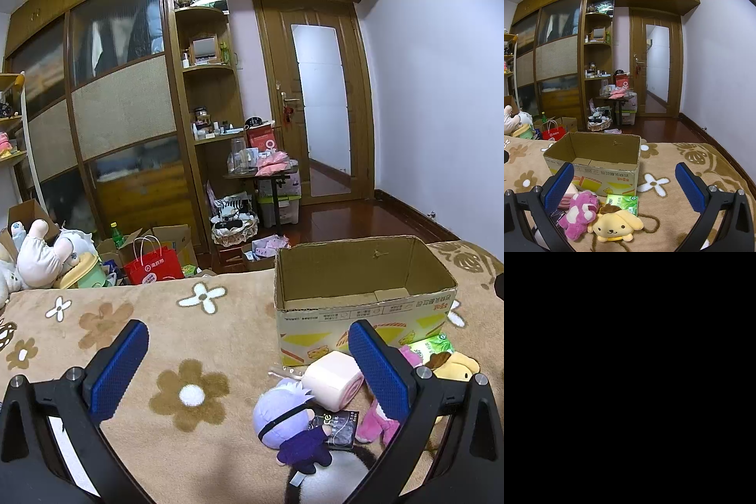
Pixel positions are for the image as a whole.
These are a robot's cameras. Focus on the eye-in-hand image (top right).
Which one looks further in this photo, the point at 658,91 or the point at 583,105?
the point at 658,91

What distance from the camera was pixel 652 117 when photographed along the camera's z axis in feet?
7.066

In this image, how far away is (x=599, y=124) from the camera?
1307 millimetres

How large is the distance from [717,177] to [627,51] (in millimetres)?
1938

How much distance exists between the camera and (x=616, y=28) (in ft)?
4.767

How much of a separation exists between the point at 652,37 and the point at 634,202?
2.183 meters

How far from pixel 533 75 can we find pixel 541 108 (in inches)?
19.61

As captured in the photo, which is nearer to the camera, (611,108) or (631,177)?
(631,177)

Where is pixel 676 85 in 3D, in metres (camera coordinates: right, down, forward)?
(0.817, -0.708, 1.907)

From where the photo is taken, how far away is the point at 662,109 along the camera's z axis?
6.979ft

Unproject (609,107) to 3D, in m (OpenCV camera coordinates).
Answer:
(-0.282, -0.249, 1.633)

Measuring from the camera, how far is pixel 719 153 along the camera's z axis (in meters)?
0.440

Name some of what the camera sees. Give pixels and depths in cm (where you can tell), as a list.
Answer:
- flowered tan blanket (704,170): 33.1 cm
- open brown cardboard box (594,155): 39.4 cm
- bed (682,195)
- toys (594,215): 16.7 cm

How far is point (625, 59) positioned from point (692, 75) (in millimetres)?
1101

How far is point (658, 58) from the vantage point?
1743mm

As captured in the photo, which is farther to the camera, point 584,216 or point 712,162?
point 712,162

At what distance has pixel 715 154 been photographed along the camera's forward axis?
431mm

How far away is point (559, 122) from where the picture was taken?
4.236ft
